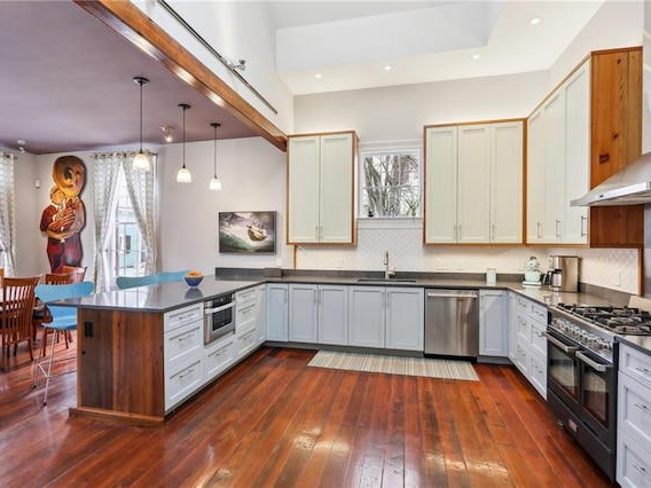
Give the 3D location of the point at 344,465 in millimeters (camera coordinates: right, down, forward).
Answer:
(119, 1397, 2188)

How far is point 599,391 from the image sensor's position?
206 cm

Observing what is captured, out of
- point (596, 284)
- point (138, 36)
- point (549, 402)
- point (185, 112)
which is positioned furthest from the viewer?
point (185, 112)

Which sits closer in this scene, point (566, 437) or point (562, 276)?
point (566, 437)

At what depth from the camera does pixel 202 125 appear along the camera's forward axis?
15.1 ft

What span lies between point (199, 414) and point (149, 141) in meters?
4.27

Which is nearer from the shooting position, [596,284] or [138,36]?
[138,36]

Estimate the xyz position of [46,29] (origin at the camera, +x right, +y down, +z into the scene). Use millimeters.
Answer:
(-2019, -1554, 2505)

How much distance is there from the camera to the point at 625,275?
2938mm

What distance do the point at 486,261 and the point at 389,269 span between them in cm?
125

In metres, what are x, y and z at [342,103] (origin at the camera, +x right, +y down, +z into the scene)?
(0.23, -1.99, 4.92)

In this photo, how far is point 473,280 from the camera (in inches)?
177

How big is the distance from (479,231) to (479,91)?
1858 millimetres

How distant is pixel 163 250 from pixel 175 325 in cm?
322

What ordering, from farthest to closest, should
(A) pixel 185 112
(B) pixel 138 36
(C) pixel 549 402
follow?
(A) pixel 185 112 > (C) pixel 549 402 > (B) pixel 138 36

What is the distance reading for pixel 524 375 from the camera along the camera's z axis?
11.3 ft

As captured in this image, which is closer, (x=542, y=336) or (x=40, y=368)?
(x=542, y=336)

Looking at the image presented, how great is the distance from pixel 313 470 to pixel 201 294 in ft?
5.86

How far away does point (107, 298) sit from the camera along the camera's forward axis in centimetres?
293

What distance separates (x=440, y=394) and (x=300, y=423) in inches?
53.5

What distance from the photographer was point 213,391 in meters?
3.26

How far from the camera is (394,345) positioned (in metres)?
4.20

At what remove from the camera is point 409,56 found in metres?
4.02
